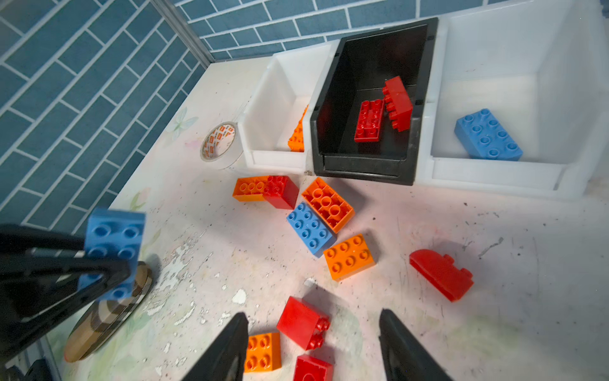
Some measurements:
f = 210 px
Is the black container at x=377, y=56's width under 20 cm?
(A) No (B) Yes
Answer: (B) Yes
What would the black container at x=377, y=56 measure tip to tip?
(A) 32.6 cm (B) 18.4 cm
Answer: (B) 18.4 cm
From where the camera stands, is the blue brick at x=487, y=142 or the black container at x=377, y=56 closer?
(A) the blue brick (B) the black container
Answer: (A) the blue brick
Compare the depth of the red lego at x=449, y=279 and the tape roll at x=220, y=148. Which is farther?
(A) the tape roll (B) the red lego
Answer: (A) the tape roll
